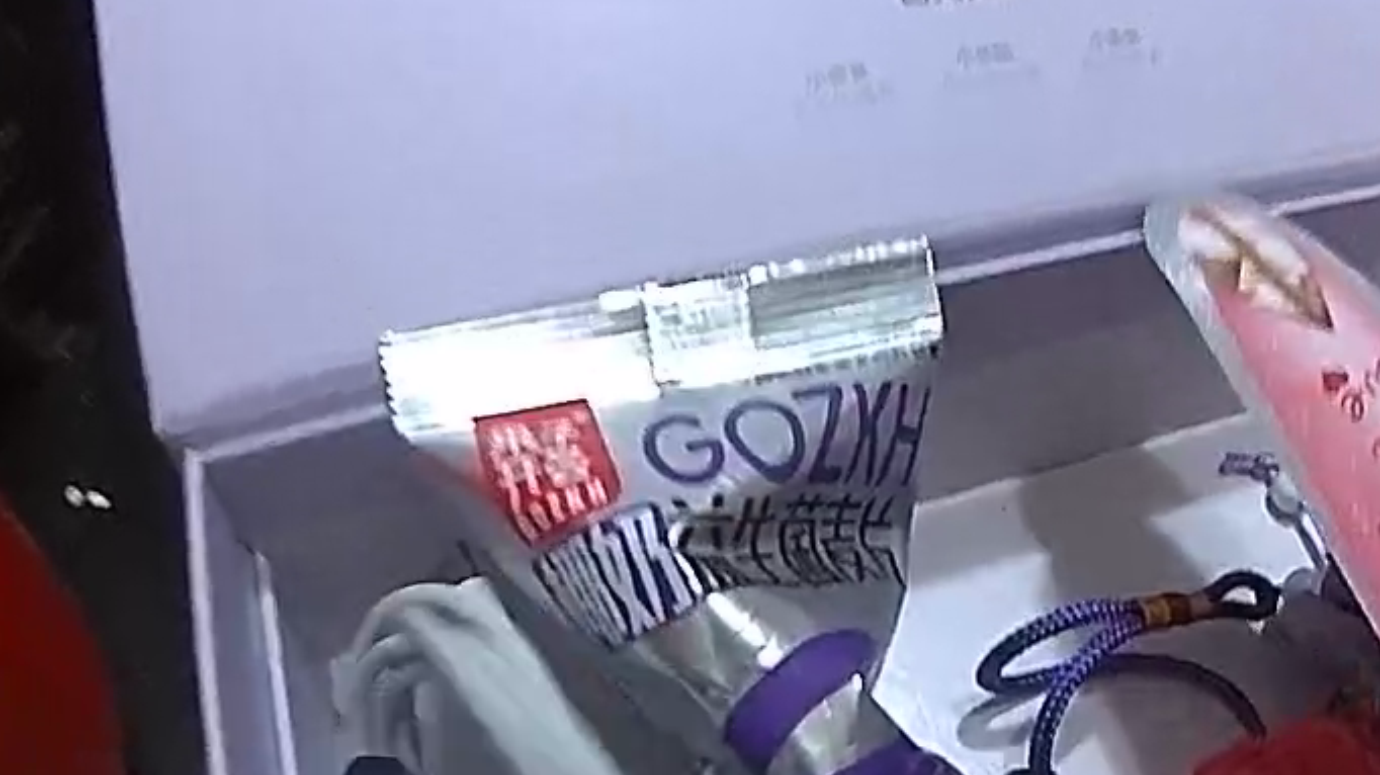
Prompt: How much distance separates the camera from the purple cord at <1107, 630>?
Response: 0.178 meters

